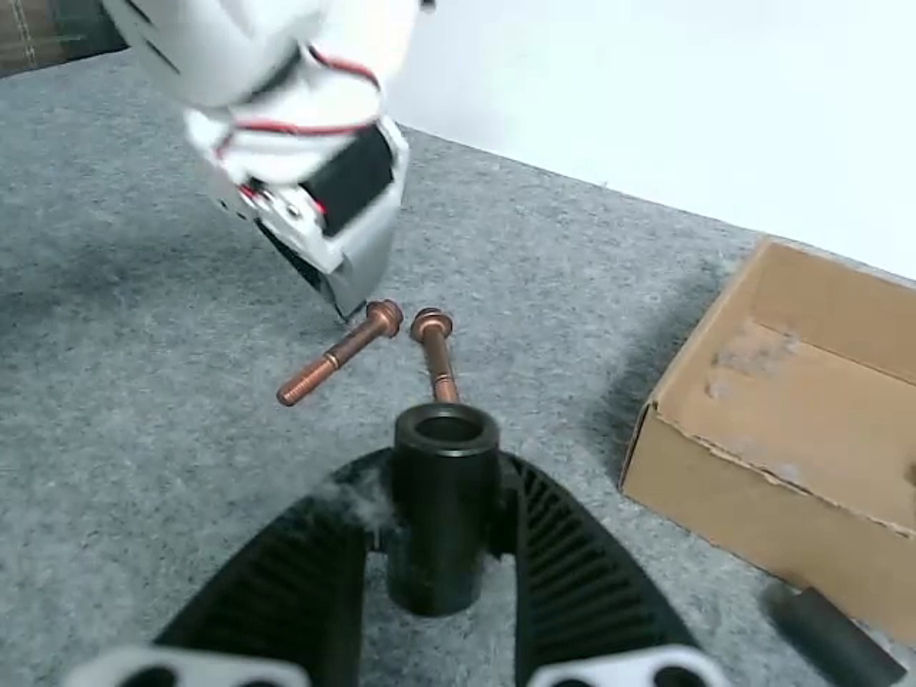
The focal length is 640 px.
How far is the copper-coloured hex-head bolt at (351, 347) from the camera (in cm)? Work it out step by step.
Real span ≈ 7.4 cm
Opposite edges: (291, 405), (397, 304)
Span in pixels = sqrt((397 - 291)^2 + (405 - 304)^2) = 146 px
Distance = focal length * real span / span in pixels = 640 * 7.4 / 146 = 32.4 cm
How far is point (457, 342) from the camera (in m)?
0.33
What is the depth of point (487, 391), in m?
0.30
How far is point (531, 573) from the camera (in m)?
0.10
